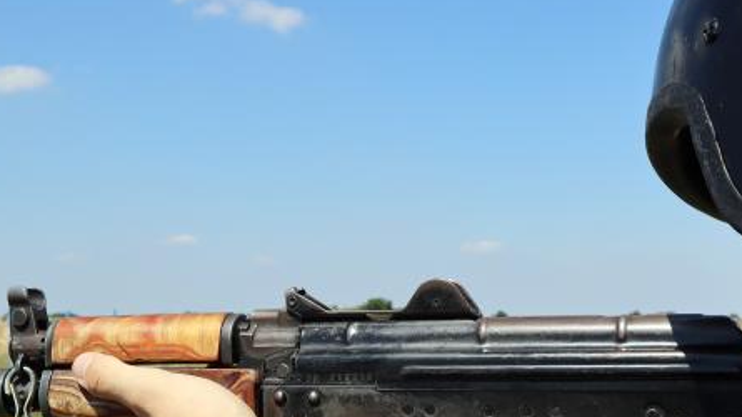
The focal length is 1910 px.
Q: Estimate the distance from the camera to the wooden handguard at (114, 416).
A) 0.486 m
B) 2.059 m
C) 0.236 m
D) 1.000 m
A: D
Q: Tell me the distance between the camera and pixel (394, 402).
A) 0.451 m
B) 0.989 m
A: B
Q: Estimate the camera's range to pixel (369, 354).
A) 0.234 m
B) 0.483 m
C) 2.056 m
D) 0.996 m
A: D
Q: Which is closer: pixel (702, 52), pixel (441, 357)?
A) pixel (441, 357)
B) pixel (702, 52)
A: B
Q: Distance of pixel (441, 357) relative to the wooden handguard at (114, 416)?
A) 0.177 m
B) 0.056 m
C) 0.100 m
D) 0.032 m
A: A
